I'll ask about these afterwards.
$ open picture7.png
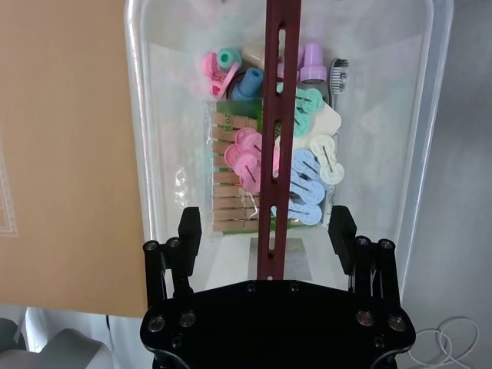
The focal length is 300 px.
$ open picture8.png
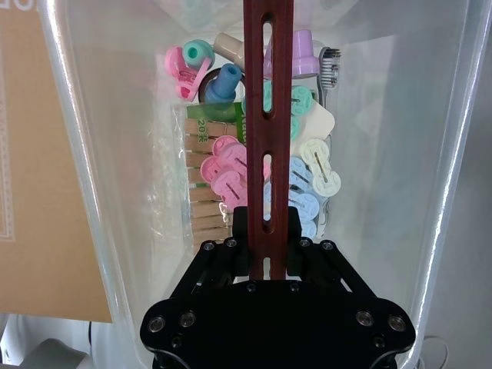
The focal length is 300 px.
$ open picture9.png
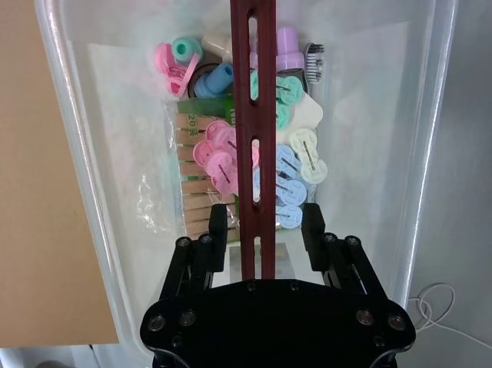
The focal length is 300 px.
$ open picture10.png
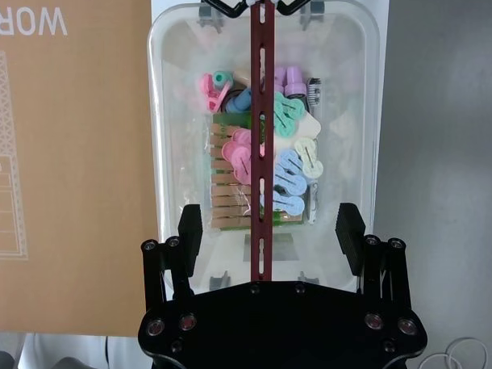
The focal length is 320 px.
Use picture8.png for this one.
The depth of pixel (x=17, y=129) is 45 cm.
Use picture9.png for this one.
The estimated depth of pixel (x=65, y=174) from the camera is 36 cm.
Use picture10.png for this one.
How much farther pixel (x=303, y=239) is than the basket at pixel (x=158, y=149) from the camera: 13 cm.
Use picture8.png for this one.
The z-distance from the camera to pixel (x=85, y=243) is 48 cm.
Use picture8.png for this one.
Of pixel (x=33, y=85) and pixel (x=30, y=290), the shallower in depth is pixel (x=33, y=85).
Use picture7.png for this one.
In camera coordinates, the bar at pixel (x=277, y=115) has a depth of 17 cm.
